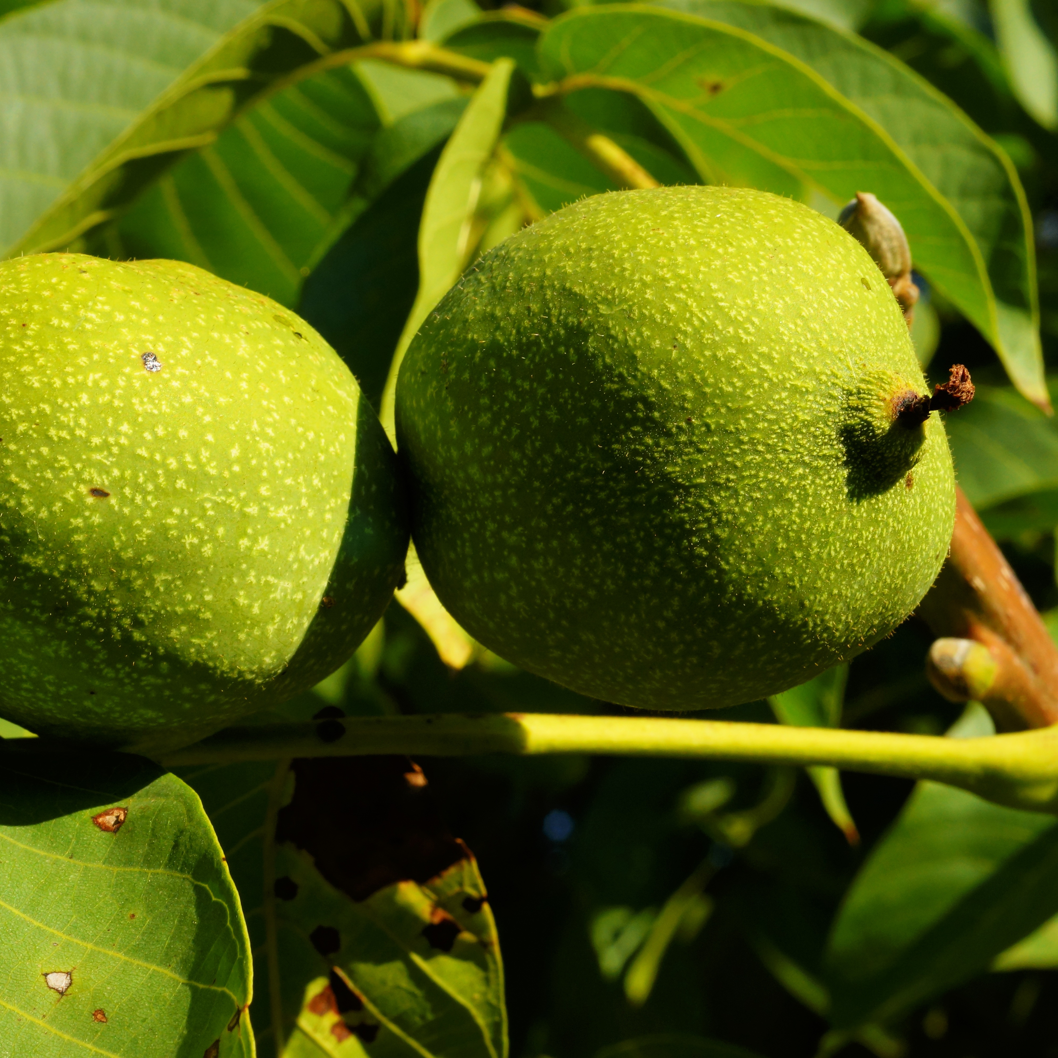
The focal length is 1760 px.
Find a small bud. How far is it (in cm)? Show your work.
Position in the image: (882, 245)
Endpoints: (857, 192), (916, 303)
Size in pixels = √((916 − 857)² + (303 − 192)²) = 126 px
Actual size ≈ 1.2 cm
Distance = focal length × actual size ÷ size in pixels = 1760 × 1.2 ÷ 126 = 16.8 cm
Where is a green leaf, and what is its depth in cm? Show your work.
Position in the image: (454, 208)
Endpoints: (384, 424), (501, 59)
Size in pixels = √((501 − 384)² + (424 − 59)²) = 383 px
Actual size ≈ 3.8 cm
Distance = focal length × actual size ÷ size in pixels = 1760 × 3.8 ÷ 383 = 17.5 cm
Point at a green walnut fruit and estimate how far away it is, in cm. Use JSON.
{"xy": [105, 502], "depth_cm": 13.4}
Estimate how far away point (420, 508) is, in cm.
15.1
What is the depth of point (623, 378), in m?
0.135
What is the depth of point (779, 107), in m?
0.181
